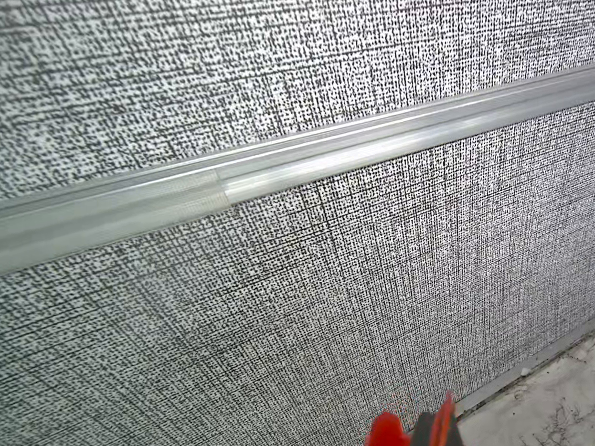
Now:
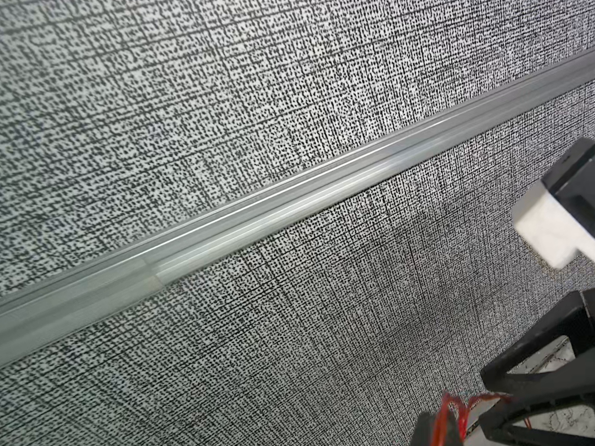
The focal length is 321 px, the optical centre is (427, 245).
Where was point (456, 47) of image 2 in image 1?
[550, 14]
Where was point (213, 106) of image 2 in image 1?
[303, 25]
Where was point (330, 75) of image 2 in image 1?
[423, 16]
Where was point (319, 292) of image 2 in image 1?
[364, 245]
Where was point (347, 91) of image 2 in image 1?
[436, 38]
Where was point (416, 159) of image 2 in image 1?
[485, 127]
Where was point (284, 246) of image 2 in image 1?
[341, 190]
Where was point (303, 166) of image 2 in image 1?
[377, 110]
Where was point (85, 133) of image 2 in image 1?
[175, 26]
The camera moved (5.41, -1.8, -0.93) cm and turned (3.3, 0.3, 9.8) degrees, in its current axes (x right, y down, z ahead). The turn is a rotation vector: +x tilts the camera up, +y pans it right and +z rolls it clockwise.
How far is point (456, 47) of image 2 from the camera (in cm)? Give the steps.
In image 1: (550, 14)
Lens distortion: small, but non-square pixels can throw off triangulation
Depth by eye: about 35.3 cm
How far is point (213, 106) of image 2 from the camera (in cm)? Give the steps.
In image 1: (303, 25)
Lens distortion: small, but non-square pixels can throw off triangulation
Depth by eye: about 25.6 cm
